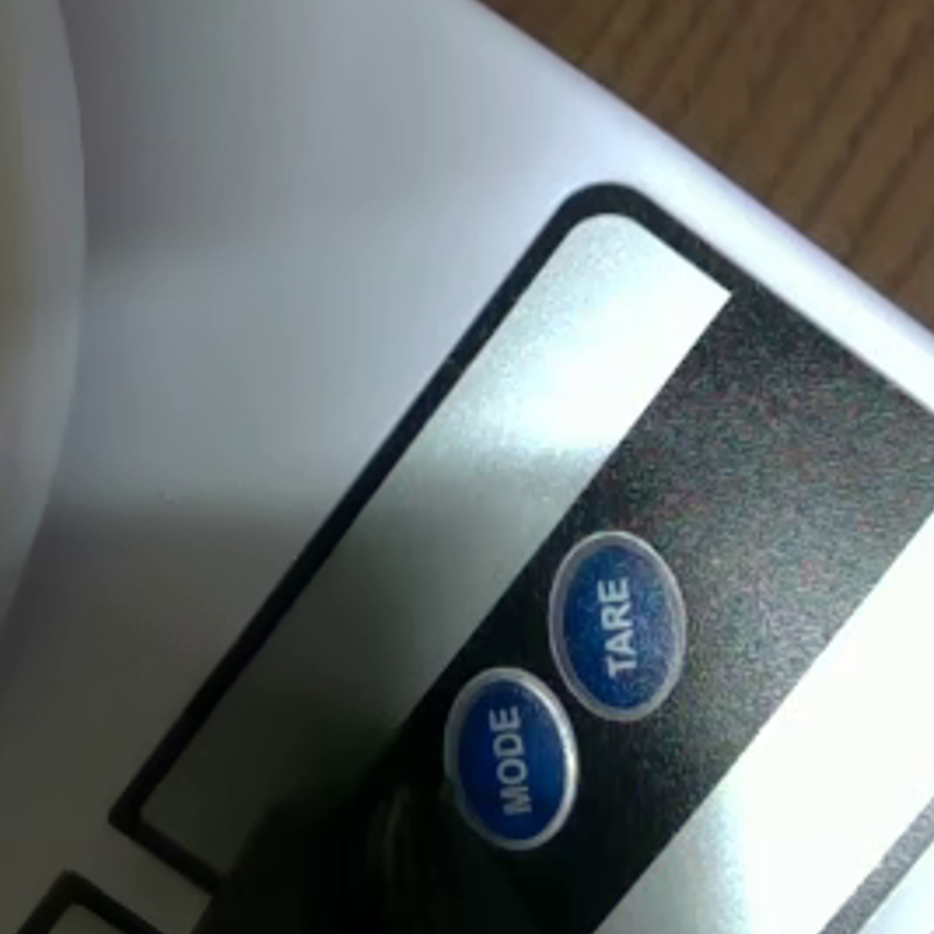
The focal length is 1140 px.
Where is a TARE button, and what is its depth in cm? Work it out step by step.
Position in the image: (613, 603)
Opposite edges: (617, 533), (617, 718)
Size in the image = 718 − 533 = 185 px
Actual size ≈ 1.5 cm
Depth = focal length × actual size ÷ size in the image = 1140 × 1.5 ÷ 185 = 9.2 cm
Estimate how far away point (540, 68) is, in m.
0.09
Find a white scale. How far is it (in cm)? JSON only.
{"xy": [473, 344], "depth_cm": 9.2}
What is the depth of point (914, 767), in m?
0.09
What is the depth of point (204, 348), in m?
0.09
